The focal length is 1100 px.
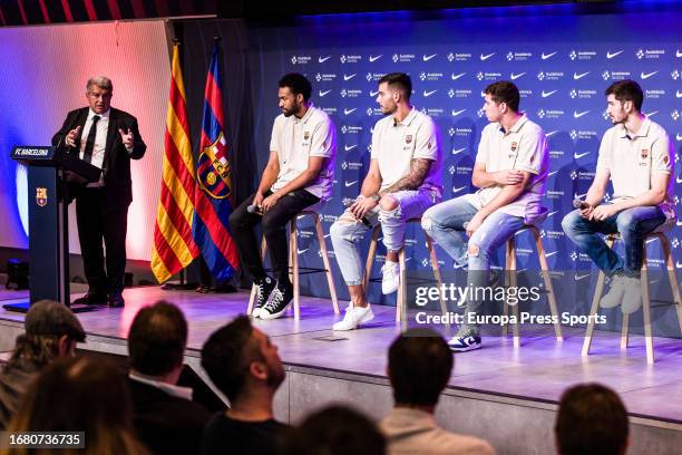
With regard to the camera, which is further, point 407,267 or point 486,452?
point 407,267

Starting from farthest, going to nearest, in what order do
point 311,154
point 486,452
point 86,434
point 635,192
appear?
point 311,154 → point 635,192 → point 486,452 → point 86,434

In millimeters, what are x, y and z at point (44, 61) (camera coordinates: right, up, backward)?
(-2462, 1372, -9133)

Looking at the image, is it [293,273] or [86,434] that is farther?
[293,273]

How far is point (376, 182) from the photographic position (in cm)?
655

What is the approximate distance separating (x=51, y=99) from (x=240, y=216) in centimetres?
300

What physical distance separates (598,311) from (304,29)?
2838 millimetres

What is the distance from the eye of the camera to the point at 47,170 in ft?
21.6

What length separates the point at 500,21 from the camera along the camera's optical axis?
6.73m

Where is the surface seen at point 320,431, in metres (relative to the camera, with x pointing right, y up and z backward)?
(-0.03, -0.29, -1.58)

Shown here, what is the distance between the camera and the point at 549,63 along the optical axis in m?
6.56

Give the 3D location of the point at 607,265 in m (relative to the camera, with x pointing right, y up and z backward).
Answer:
(1.38, -0.20, -5.71)

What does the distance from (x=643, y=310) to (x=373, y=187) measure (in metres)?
1.73

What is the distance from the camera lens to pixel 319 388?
203 inches

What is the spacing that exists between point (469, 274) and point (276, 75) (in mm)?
2640

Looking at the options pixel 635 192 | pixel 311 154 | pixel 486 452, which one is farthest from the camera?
pixel 311 154

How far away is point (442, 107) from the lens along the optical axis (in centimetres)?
708

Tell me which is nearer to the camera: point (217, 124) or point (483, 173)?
point (483, 173)

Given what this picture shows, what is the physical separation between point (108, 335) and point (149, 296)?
5.45 feet

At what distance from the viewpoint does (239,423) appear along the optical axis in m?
2.65

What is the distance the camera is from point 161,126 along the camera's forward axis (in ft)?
27.6

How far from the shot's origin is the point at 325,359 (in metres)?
5.45

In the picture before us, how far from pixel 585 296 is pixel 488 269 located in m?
0.93
